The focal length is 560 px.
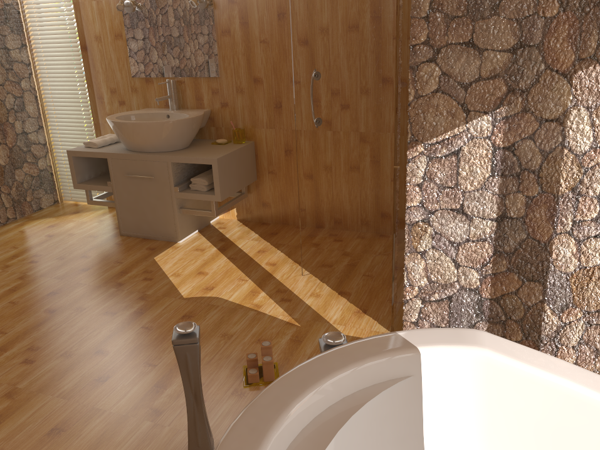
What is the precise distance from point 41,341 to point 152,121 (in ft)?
4.73

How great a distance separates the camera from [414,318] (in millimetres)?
2285

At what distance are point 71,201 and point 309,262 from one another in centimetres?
251

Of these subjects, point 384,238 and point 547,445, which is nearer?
point 547,445

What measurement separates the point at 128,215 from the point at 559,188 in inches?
106

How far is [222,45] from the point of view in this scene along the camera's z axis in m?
3.55

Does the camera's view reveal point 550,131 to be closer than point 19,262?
Yes

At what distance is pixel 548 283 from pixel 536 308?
0.11m

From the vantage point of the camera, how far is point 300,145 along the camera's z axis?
2.75m

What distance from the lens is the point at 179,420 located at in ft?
6.46

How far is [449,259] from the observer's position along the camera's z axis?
2142 millimetres

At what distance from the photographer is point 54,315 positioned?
2.74 meters

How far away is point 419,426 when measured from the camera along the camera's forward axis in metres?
1.14

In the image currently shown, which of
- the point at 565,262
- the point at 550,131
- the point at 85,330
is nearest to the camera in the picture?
the point at 550,131

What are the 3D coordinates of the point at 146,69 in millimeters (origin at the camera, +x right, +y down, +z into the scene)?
(-1051, -1061, 3816)

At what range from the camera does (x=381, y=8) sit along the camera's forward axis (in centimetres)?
274

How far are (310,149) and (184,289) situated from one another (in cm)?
99

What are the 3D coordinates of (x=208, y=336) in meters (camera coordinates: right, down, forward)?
(-0.41, 0.50, 2.49)

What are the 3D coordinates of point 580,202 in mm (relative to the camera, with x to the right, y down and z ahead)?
(960, -76, 1899)

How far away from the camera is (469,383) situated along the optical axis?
1114 mm

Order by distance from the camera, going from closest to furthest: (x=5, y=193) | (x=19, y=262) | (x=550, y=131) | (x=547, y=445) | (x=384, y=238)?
(x=547, y=445), (x=550, y=131), (x=384, y=238), (x=19, y=262), (x=5, y=193)

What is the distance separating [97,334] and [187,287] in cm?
56

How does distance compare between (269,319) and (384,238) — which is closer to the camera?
(269,319)
